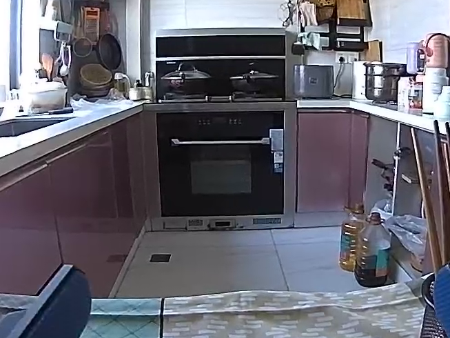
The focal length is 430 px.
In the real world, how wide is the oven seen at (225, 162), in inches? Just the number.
33.6
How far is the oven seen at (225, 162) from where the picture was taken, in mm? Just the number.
2492
